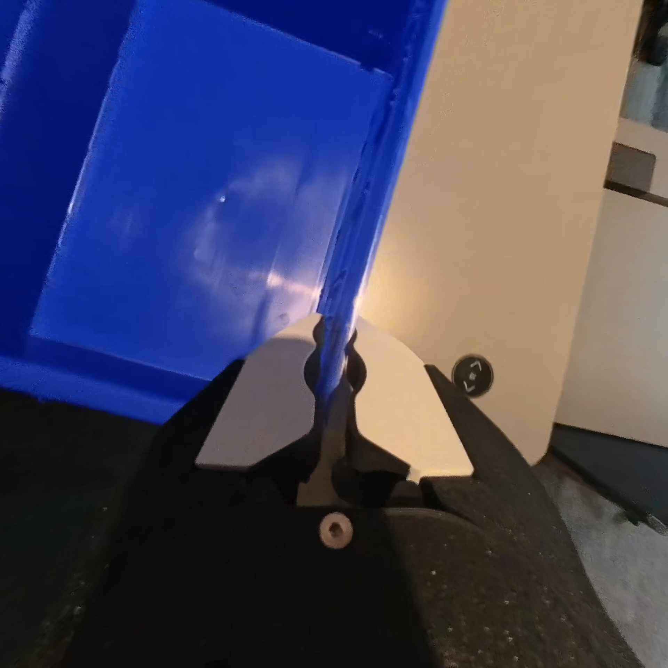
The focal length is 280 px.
**am i right that the blue plastic bin at <216, 180> is further from camera than point <661, 318>
(yes/no)**
no

**The small round black disc at <472, 376> is it farther from camera than point <407, 642>? (yes/no)**
yes

**What is the distance between the blue plastic bin at <216, 180> and the small round black disc at <472, 376>, measured point to point, in centimetres?**
24.5

**Point <360, 516> and point <118, 208>: which of them is farther from the lens?**
point <118, 208>

**What's the depth of point <296, 109> in this frame, in centimetres?**
20.7

**Camera-to-point <19, 288> range, in centimetres?**
17.7

